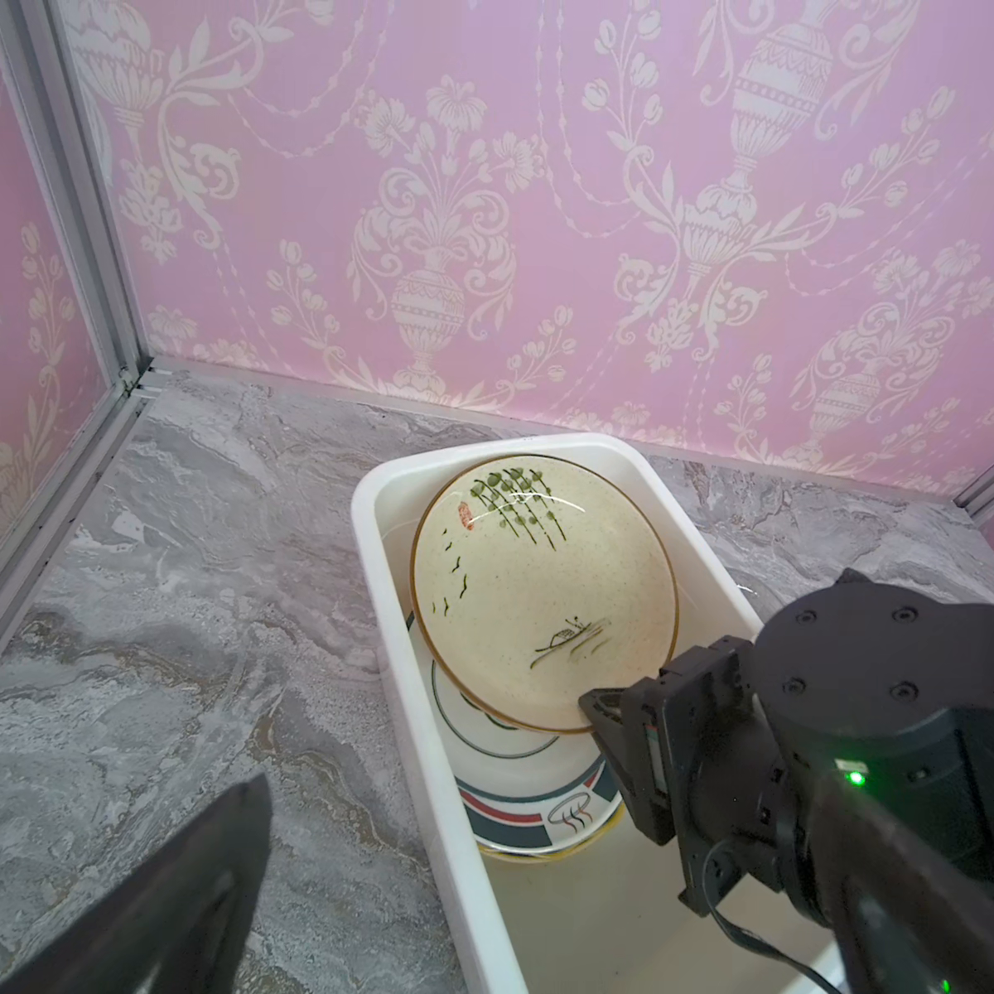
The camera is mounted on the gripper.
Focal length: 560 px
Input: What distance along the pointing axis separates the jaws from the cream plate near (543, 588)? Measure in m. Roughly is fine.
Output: 0.25
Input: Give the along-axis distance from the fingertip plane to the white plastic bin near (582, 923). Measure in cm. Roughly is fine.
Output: 16
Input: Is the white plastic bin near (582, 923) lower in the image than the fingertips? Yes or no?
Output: yes
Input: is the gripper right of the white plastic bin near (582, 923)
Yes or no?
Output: no
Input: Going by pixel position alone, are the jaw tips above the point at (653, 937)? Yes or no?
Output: yes
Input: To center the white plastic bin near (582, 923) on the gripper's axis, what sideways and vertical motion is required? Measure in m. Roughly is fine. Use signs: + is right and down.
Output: [0.03, 0.34]
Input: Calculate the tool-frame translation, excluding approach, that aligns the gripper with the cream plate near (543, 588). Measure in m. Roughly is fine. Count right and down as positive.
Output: [0.01, 0.14]
